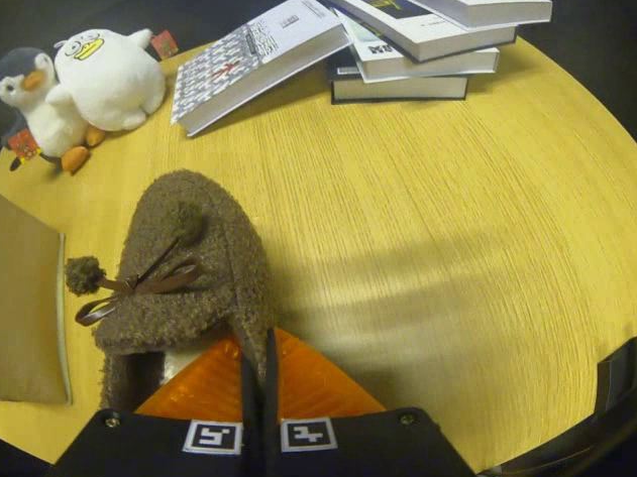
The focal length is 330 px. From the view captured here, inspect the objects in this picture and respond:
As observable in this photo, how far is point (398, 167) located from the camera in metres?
0.31

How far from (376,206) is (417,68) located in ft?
0.58

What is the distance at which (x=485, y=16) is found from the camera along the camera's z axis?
23.6cm

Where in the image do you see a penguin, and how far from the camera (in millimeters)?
(41,105), 312 millimeters

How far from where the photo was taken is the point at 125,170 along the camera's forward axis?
37.8 cm

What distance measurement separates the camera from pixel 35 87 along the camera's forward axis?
284mm

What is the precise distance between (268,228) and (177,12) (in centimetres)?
61.1

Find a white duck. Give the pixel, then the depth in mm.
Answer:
[111,78], 336 mm

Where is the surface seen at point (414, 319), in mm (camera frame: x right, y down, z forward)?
(78, 74, 252)

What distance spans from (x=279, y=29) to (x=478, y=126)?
273mm

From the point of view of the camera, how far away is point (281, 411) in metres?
0.09

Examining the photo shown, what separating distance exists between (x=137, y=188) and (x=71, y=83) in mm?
213

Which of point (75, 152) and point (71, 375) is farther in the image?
point (75, 152)

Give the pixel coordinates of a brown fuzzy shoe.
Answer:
[196, 263]

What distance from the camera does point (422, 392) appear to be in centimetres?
22.6

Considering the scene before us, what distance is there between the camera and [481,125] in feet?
1.02

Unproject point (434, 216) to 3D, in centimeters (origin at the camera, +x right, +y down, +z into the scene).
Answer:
(10.4, -2.0, 28.2)

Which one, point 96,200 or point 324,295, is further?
point 96,200

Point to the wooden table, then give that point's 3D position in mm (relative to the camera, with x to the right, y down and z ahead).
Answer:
[463, 234], at (127, -1, 271)

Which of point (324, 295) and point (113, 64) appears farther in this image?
point (113, 64)

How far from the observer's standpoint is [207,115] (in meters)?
0.36
